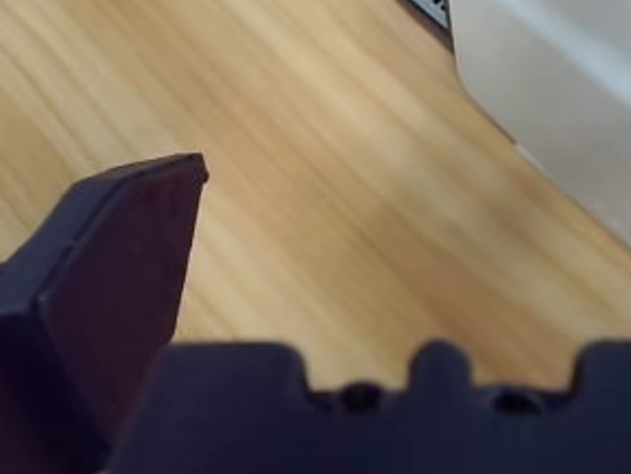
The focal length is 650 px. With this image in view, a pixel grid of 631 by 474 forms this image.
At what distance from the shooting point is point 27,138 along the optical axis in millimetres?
409

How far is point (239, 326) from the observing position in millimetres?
353

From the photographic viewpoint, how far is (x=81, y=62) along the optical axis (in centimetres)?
41.2

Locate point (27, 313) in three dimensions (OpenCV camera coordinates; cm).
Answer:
(-3.1, 0.8, 7.9)

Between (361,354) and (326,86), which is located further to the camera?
(326,86)

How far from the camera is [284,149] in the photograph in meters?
0.37

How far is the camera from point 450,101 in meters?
0.35

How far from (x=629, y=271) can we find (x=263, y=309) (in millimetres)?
189

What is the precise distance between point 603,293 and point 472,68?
0.428 ft

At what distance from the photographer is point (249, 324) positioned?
1.153 ft

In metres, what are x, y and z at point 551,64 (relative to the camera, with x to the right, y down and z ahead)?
(0.086, -0.064, 0.226)

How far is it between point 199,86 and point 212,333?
0.14m

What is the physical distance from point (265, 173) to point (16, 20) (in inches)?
7.62

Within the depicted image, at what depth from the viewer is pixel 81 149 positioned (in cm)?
39.8

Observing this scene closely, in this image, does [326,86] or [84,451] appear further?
[326,86]

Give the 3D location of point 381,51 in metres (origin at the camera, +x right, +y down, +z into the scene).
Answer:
(0.037, -0.106, 0.365)

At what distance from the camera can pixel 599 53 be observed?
0.634 feet

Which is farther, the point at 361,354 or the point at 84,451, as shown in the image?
the point at 361,354

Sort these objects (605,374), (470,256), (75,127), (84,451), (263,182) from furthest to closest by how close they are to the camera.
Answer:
(75,127)
(263,182)
(470,256)
(84,451)
(605,374)

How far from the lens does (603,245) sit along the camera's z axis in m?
0.31

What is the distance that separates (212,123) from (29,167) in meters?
0.11

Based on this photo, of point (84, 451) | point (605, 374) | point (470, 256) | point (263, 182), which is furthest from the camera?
point (263, 182)

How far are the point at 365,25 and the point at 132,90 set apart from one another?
0.464 ft
